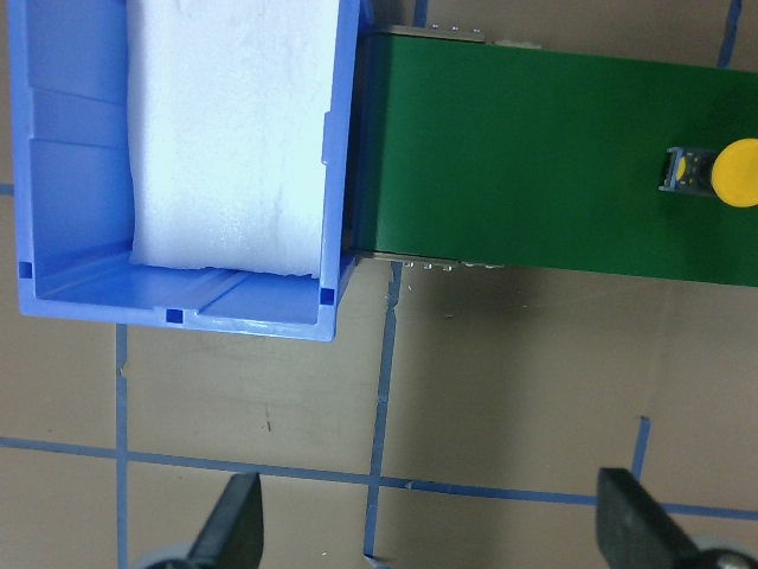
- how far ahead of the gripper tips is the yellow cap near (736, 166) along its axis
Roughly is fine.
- The yellow cap near (736, 166) is 7in ahead.
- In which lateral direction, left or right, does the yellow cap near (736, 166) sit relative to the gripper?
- Right, I think.
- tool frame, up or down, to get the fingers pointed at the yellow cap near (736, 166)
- It's up.
